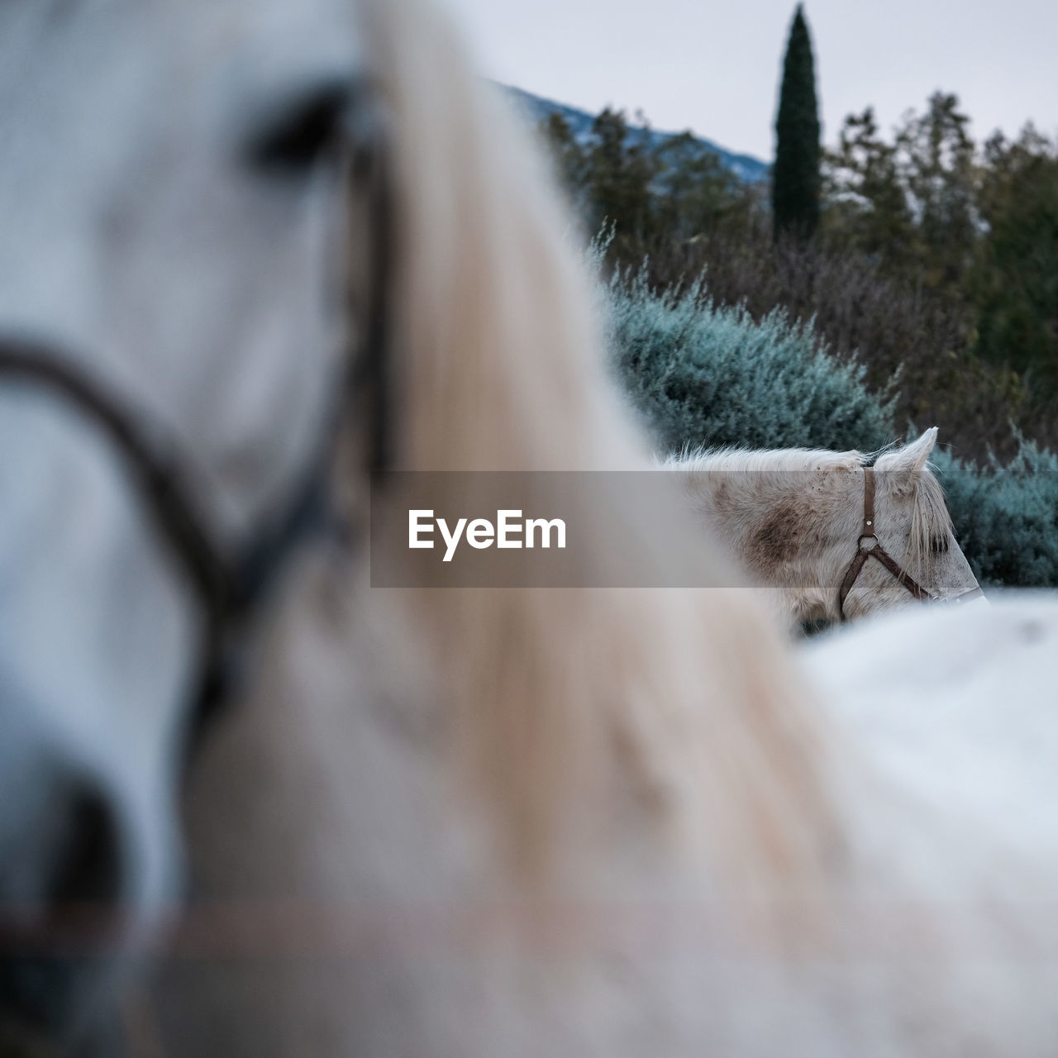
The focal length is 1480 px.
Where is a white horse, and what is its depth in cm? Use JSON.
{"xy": [831, 528], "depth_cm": 423.6}
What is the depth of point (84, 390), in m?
1.886
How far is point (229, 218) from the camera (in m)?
1.916
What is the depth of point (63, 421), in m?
1.884
